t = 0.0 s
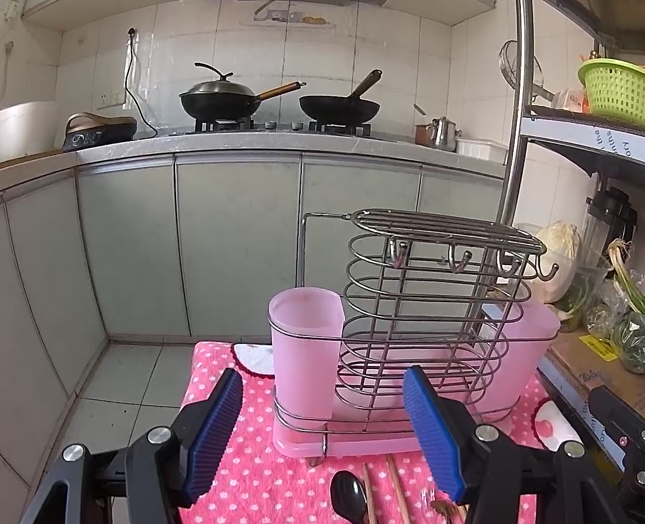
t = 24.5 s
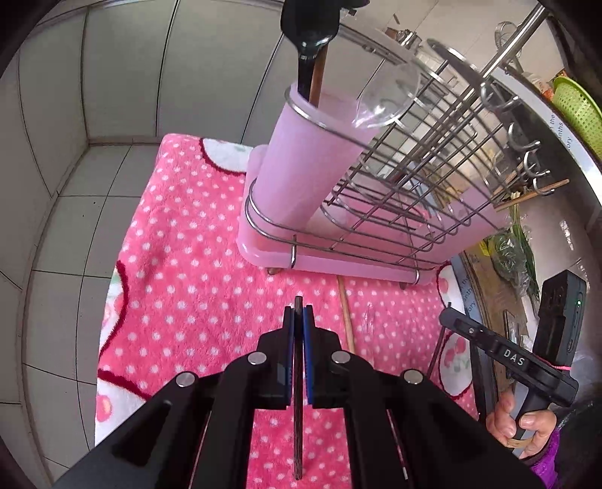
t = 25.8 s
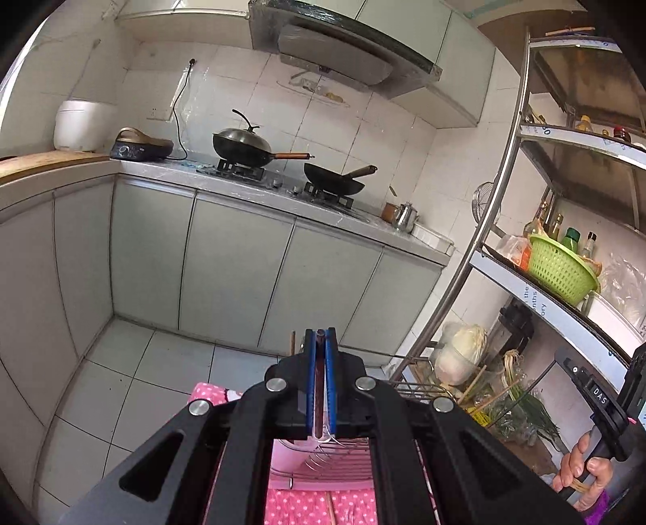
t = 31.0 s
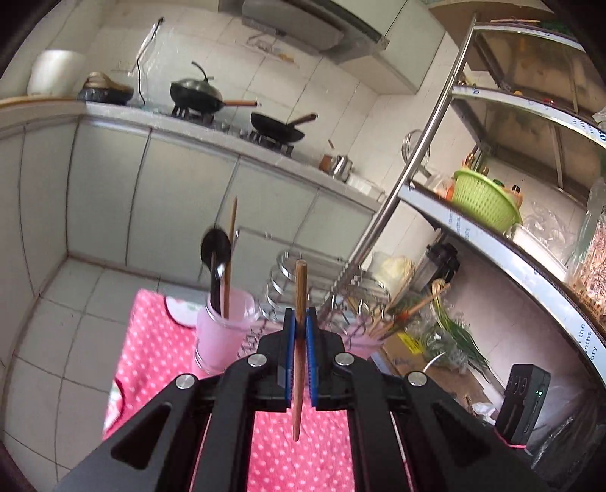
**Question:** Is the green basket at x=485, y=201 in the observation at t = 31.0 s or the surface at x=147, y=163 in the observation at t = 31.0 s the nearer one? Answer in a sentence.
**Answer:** Of the green basket at x=485, y=201 in the observation at t = 31.0 s and the surface at x=147, y=163 in the observation at t = 31.0 s, the lower depth value goes to the green basket at x=485, y=201 in the observation at t = 31.0 s.

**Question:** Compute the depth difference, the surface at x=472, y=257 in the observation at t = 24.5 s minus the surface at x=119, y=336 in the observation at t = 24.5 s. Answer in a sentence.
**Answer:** Relative to the camera, the surface at x=472, y=257 in the observation at t = 24.5 s is deeper than the surface at x=119, y=336 in the observation at t = 24.5 s by 26.5cm.

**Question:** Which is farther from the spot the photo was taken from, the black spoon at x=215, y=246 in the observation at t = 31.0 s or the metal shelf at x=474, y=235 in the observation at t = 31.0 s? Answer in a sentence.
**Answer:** Between the metal shelf at x=474, y=235 in the observation at t = 31.0 s and the black spoon at x=215, y=246 in the observation at t = 31.0 s, the one that lies farther from the camera is the metal shelf.

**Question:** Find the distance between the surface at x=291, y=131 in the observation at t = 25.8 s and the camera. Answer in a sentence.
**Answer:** From the lens, the surface at x=291, y=131 in the observation at t = 25.8 s is about 124.0cm away.

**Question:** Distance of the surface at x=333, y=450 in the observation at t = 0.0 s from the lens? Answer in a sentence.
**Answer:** The image puts the surface at x=333, y=450 in the observation at t = 0.0 s at a depth of 25.9cm.

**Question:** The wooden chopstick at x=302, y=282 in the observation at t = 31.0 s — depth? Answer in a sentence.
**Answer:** The estimated depth of the wooden chopstick at x=302, y=282 in the observation at t = 31.0 s from the camera is 11.0cm.

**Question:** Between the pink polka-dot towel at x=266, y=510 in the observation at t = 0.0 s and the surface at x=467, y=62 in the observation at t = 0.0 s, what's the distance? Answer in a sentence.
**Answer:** From the pink polka-dot towel at x=266, y=510 in the observation at t = 0.0 s to the surface at x=467, y=62 in the observation at t = 0.0 s it is 172.9cm.

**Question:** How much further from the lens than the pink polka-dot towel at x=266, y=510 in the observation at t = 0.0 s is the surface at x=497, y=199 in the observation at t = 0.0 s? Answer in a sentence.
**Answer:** Compared with the pink polka-dot towel at x=266, y=510 in the observation at t = 0.0 s, the surface at x=497, y=199 in the observation at t = 0.0 s is farther from the lens by 85.0cm.

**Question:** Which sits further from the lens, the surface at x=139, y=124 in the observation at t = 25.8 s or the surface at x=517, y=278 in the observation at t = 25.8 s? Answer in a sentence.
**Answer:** Comparing the surface at x=517, y=278 in the observation at t = 25.8 s with the surface at x=139, y=124 in the observation at t = 25.8 s, the object at greater depth is the surface at x=139, y=124 in the observation at t = 25.8 s.

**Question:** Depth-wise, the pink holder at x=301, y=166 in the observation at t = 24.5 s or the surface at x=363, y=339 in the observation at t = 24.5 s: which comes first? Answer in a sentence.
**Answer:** Between the pink holder at x=301, y=166 in the observation at t = 24.5 s and the surface at x=363, y=339 in the observation at t = 24.5 s, the one closer to the camera is the pink holder at x=301, y=166 in the observation at t = 24.5 s.

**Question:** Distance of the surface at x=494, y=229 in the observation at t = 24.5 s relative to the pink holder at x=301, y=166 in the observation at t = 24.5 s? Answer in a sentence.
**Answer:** Taking depth into account, the pink holder at x=301, y=166 in the observation at t = 24.5 s and the surface at x=494, y=229 in the observation at t = 24.5 s are 22.6cm apart.

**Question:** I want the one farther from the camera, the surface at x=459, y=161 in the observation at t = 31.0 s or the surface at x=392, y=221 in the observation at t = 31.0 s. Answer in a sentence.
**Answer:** From the camera's viewpoint, the farther of the surface at x=459, y=161 in the observation at t = 31.0 s and the surface at x=392, y=221 in the observation at t = 31.0 s is the surface at x=392, y=221 in the observation at t = 31.0 s.

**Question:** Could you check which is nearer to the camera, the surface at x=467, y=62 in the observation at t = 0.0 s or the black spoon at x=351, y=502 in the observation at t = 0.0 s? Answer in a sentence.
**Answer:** Between the black spoon at x=351, y=502 in the observation at t = 0.0 s and the surface at x=467, y=62 in the observation at t = 0.0 s, the nearer to the camera turns out to be the black spoon at x=351, y=502 in the observation at t = 0.0 s.

